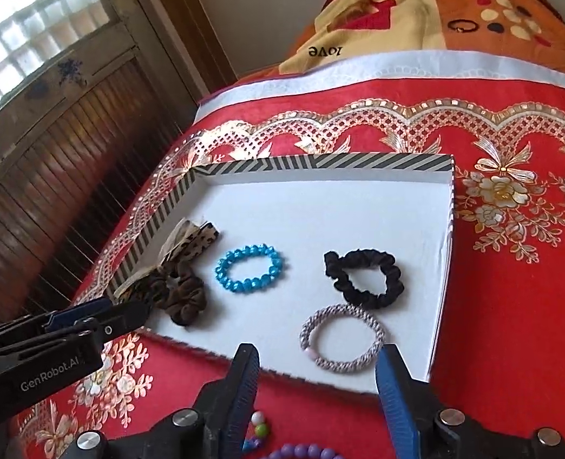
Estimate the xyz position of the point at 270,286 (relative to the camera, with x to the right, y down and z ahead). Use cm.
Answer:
(-1.1, 5.1, 29.4)

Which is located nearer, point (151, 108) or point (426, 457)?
point (426, 457)

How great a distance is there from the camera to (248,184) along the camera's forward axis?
0.42 m

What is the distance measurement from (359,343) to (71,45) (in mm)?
713

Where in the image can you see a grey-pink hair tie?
(343, 338)

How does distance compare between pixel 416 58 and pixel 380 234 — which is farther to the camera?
pixel 416 58

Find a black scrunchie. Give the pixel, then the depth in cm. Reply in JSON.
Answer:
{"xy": [366, 278], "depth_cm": 26.3}

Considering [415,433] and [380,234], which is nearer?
[415,433]

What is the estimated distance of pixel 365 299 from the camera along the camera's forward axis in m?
0.24

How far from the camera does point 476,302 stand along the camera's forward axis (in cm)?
21.4

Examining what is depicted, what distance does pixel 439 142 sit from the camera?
0.34 m

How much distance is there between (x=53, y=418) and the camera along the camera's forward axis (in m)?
0.28

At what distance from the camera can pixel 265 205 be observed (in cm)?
37.9

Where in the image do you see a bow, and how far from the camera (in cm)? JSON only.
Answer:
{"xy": [179, 283], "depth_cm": 31.8}

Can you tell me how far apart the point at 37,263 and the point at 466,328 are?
0.63m

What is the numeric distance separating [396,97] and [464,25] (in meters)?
0.21

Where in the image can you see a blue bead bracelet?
(250, 262)

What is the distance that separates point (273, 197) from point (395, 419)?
317 millimetres

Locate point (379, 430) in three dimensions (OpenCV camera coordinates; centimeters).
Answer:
(6.1, 12.8, 18.0)

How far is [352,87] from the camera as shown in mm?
416

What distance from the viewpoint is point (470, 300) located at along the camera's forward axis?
0.22 m
